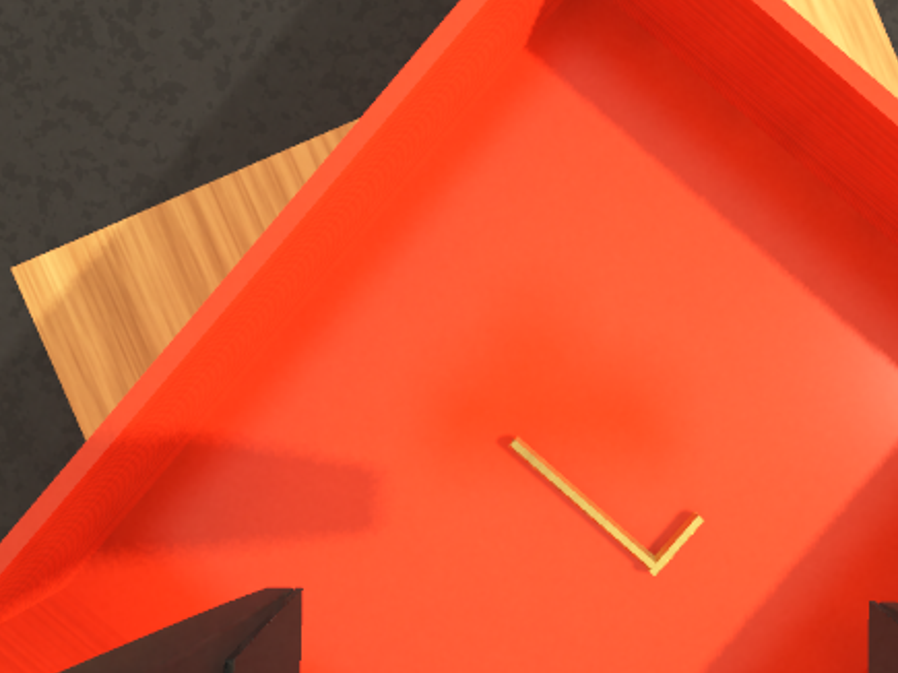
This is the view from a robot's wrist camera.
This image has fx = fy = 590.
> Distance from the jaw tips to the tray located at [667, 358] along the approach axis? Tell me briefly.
8.2 cm from the fingertips.
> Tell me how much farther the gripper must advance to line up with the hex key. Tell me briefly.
The hex key: 7.9 cm.
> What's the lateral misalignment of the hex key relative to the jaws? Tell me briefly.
1.3 cm to the right, approximately.
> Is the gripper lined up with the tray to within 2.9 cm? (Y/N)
N.
